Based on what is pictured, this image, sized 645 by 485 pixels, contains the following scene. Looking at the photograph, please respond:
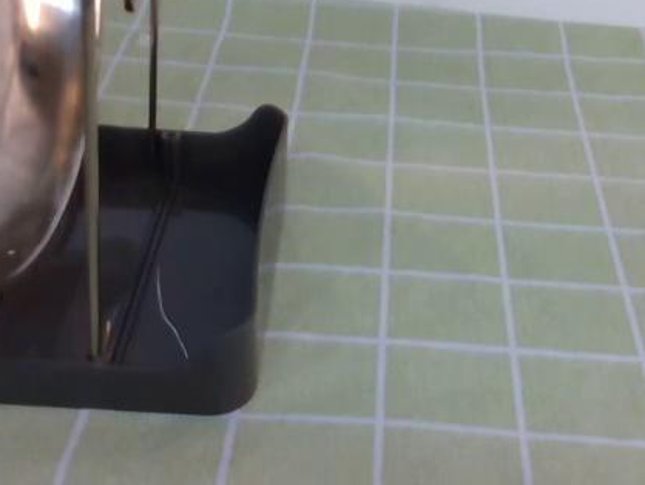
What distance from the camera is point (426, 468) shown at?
1.015 ft

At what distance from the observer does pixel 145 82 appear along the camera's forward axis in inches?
19.00

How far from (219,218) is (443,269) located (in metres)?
0.10

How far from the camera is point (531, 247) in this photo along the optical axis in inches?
15.82

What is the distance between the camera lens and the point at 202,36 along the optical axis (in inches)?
20.50

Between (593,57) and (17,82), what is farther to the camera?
(593,57)

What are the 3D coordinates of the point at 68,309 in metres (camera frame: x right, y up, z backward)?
(-0.094, -0.025, -0.356)

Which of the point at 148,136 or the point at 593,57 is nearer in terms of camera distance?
the point at 148,136

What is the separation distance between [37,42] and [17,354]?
11.6 cm

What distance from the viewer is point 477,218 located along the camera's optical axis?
1.359 feet

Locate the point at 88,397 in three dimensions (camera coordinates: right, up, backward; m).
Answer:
(-0.078, -0.052, -0.317)

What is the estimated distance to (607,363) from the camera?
35.1 centimetres

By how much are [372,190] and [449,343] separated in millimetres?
98

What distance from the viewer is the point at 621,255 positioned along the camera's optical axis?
401 millimetres

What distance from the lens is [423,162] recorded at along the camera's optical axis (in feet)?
1.46

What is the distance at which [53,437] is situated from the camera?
1.020 ft

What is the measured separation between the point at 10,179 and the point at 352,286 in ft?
0.45

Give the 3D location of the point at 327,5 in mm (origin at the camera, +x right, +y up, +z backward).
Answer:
(4, 139, -558)

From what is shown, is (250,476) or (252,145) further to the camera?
(252,145)

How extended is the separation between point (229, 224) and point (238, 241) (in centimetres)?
1.2

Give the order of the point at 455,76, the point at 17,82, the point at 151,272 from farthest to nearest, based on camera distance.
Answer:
1. the point at 455,76
2. the point at 151,272
3. the point at 17,82

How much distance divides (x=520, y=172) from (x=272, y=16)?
184mm

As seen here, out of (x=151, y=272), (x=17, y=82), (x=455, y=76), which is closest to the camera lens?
(x=17, y=82)
